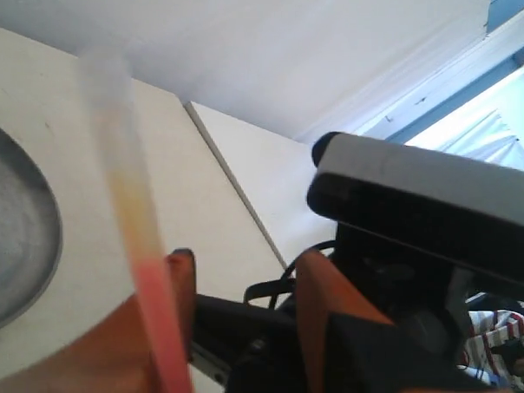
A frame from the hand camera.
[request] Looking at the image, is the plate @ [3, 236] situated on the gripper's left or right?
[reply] Left
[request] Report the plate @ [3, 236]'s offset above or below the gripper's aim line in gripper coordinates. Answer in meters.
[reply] Down 0.127 meters
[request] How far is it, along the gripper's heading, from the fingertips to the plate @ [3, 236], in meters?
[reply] 0.245 meters
